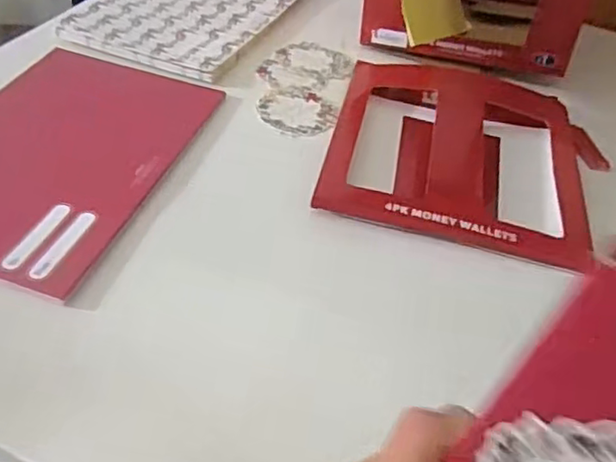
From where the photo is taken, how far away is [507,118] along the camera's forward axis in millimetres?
557

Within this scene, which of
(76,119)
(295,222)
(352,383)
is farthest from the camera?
(76,119)

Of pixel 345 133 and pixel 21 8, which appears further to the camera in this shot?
pixel 21 8

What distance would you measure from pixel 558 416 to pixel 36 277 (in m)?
0.304

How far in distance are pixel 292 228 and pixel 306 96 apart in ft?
0.573

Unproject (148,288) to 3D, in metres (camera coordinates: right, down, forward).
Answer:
(-0.102, 0.036, 0.382)

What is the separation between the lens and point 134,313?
370 millimetres

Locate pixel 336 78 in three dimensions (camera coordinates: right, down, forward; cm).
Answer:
(2.6, -14.9, 59.1)

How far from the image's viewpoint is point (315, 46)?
635mm

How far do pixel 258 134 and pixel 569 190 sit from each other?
0.246 meters

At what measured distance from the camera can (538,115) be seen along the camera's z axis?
1.825 ft

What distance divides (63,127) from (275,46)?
24.3 cm

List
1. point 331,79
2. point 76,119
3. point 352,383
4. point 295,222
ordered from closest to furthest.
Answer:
1. point 352,383
2. point 295,222
3. point 76,119
4. point 331,79

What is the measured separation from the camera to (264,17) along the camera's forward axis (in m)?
0.647

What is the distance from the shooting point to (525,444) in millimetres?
172

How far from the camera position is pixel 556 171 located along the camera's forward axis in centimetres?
50.5

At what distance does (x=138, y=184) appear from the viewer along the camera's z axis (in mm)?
435

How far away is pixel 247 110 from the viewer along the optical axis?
52.8 centimetres

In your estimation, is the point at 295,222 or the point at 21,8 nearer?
the point at 295,222

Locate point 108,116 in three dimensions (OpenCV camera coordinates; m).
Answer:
(-0.169, -0.096, 0.499)

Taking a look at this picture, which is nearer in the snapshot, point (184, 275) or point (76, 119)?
point (184, 275)

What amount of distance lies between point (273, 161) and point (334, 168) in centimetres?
5.0

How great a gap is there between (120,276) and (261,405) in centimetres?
11.9
